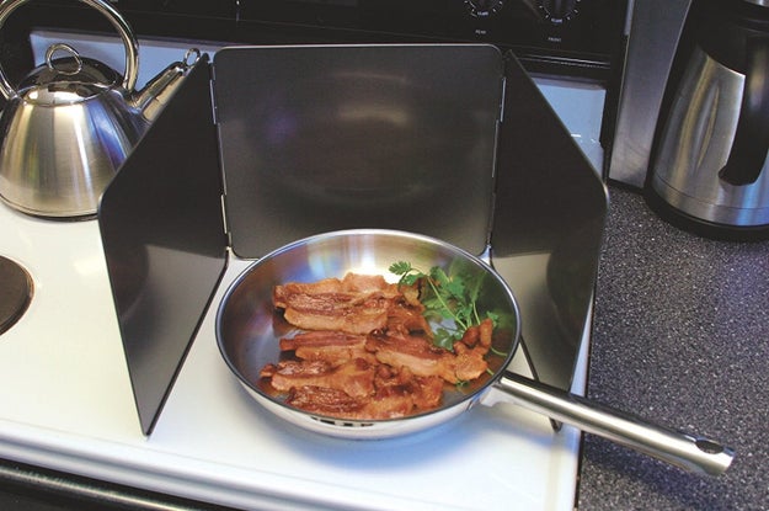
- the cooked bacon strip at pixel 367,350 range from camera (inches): 42.5
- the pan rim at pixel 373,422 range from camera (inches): 38.3
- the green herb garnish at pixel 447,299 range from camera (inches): 44.9
